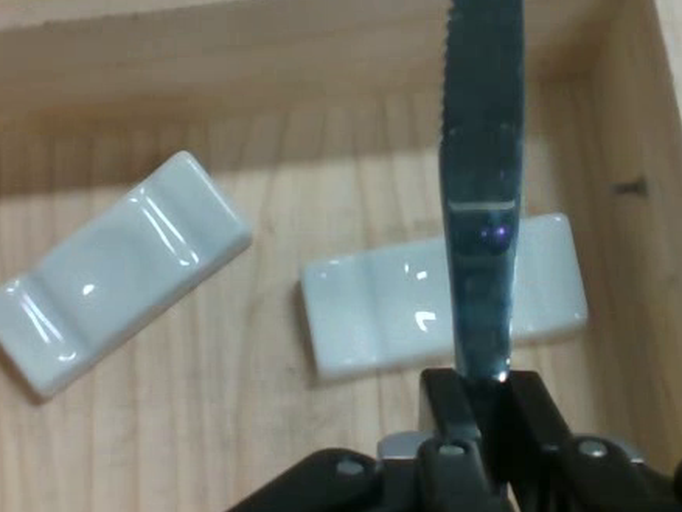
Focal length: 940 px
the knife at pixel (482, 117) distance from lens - 162 mm
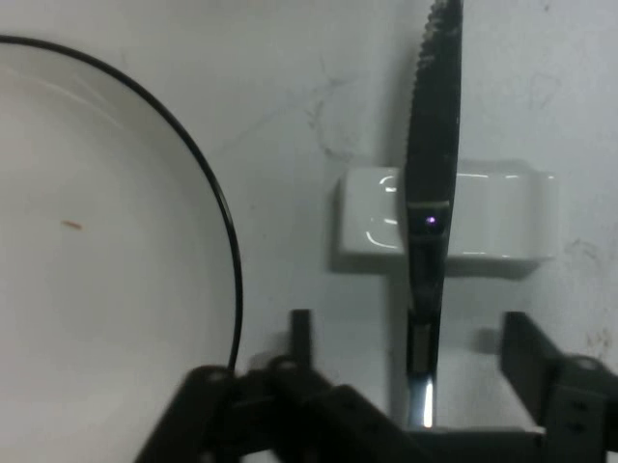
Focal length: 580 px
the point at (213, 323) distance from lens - 204 mm
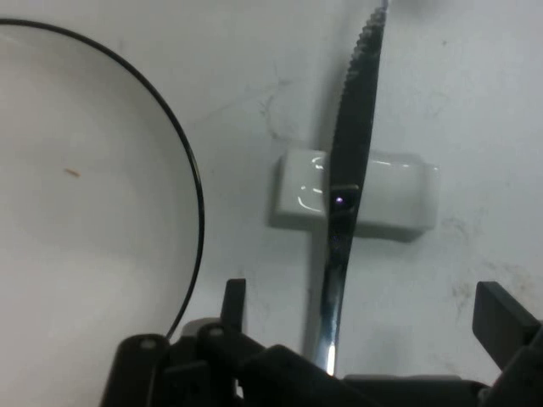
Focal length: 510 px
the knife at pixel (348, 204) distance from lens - 229 mm
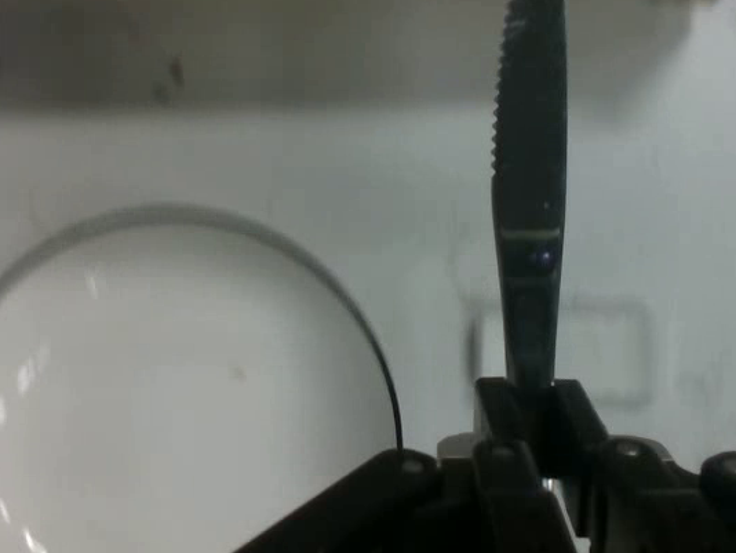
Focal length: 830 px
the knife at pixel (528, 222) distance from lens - 165 mm
